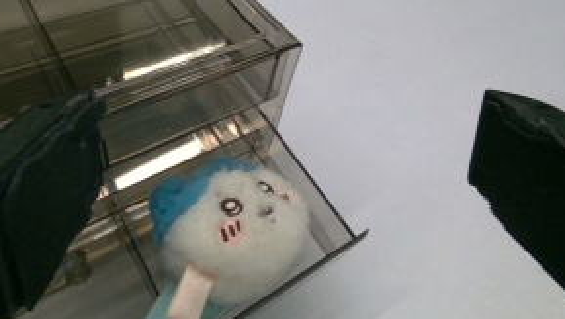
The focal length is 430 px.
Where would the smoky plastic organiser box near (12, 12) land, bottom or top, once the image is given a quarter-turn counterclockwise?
Bottom.
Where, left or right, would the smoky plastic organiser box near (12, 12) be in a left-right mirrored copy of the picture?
Right.
